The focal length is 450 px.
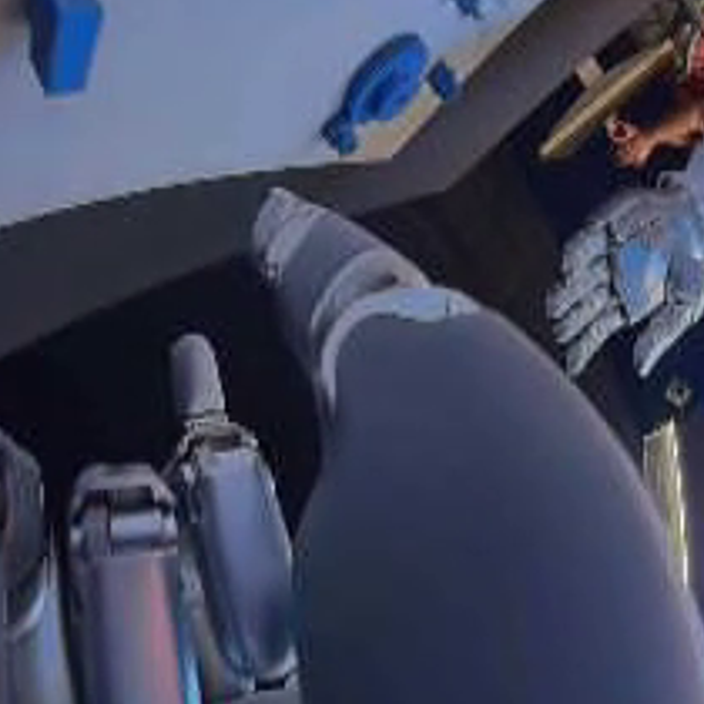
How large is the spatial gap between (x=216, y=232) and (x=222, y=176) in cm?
7.5

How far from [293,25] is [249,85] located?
3.1 cm

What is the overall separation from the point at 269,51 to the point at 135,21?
0.074 m

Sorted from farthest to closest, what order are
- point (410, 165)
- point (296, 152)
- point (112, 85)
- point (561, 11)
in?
point (410, 165) → point (561, 11) → point (296, 152) → point (112, 85)

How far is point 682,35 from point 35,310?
67.54 inches

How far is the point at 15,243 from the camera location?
0.545 feet

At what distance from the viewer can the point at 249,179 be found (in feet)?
0.976

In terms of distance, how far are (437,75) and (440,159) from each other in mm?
320

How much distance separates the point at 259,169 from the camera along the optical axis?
0.932 ft

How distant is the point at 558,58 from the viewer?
524mm

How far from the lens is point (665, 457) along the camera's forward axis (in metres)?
2.359

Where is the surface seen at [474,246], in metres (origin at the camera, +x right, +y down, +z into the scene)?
(0.456, -0.321, 1.663)

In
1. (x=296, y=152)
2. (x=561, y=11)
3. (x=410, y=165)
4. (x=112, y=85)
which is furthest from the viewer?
(x=410, y=165)

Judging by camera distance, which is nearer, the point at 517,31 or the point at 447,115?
the point at 517,31

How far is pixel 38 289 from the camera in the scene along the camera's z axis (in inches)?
8.11

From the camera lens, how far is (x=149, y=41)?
13.8 cm

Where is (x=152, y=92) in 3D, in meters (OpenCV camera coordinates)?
(-0.076, -0.084, 0.159)

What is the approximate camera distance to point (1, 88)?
0.105 meters

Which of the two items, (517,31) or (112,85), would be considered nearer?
(112,85)

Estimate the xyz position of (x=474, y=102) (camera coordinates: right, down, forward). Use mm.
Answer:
(138, -227, 482)

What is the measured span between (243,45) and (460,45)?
0.208m

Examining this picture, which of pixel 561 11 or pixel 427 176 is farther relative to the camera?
pixel 427 176

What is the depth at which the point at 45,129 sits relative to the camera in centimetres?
13.1
